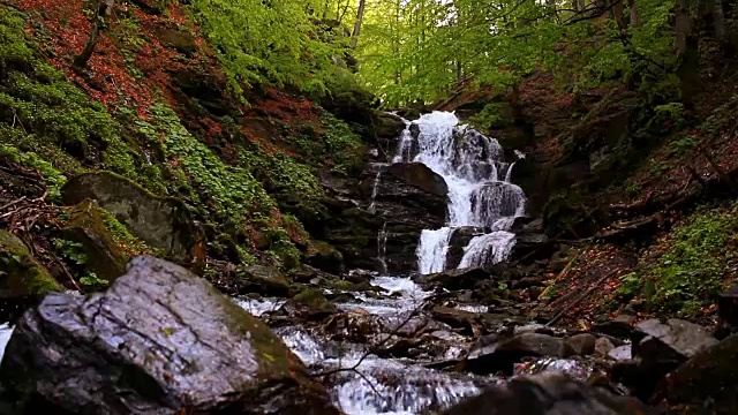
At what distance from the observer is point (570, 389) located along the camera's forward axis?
6.70 feet

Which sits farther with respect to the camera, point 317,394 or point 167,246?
point 167,246

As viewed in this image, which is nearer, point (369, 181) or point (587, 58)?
point (587, 58)

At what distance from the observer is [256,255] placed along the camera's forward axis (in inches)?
486

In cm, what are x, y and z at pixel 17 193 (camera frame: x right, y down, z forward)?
(-425, -17, 692)

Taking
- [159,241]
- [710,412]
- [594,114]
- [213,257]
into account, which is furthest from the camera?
[594,114]

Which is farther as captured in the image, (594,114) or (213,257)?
(594,114)

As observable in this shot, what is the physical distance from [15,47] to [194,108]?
551cm

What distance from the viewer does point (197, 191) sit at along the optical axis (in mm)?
12414

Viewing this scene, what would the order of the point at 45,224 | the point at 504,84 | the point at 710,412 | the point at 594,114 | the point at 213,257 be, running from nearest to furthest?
the point at 710,412 < the point at 45,224 < the point at 213,257 < the point at 504,84 < the point at 594,114

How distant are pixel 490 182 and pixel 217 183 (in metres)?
9.86

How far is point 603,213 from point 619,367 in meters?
7.77

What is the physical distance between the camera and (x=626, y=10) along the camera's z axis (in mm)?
12672

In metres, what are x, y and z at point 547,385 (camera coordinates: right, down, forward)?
(0.64, 0.64, 2.04)

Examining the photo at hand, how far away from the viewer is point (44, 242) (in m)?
6.32

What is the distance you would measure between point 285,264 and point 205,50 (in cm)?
863

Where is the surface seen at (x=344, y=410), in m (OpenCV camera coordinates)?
(-0.20, 1.61, 4.52)

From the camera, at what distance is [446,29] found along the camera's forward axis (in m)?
10.4

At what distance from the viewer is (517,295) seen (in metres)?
10.9

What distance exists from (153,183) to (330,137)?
10.1 m

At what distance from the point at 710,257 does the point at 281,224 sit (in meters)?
9.80

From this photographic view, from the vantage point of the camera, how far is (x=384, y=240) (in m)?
17.0

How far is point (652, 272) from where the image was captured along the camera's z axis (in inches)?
321
